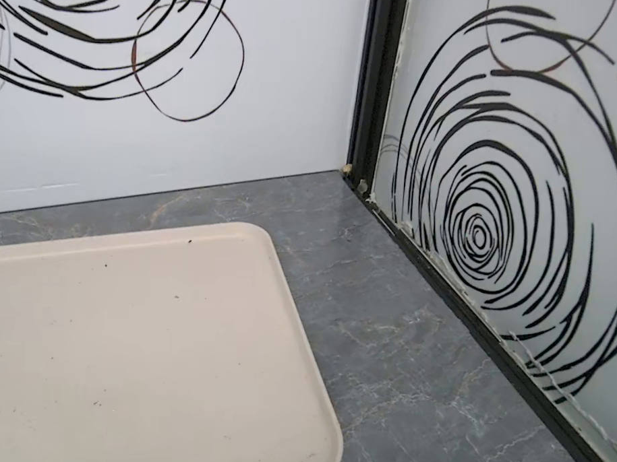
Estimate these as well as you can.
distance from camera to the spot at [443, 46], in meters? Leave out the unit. 0.485
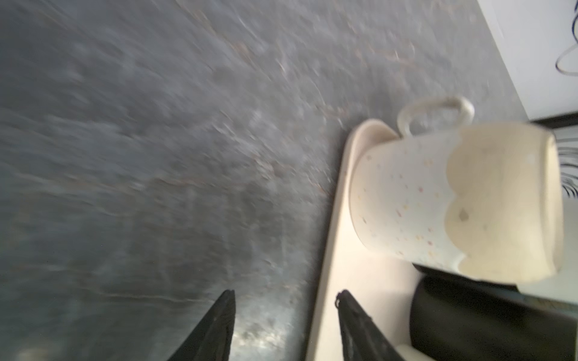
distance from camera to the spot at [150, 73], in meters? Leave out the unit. 0.094
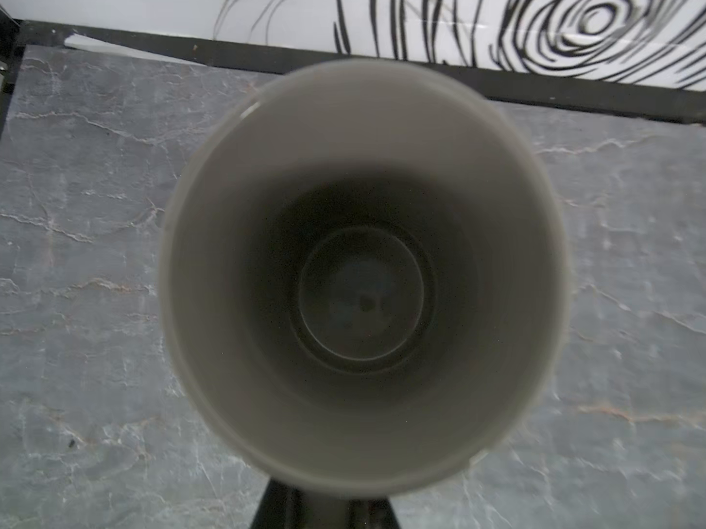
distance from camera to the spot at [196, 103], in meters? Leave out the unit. 0.216
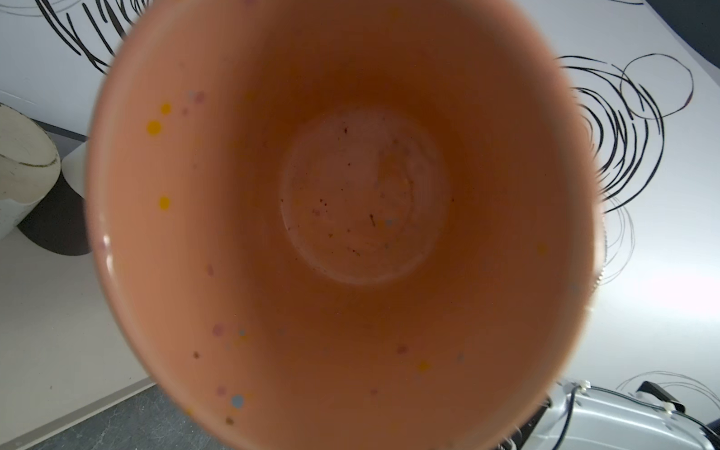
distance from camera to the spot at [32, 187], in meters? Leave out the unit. 0.235
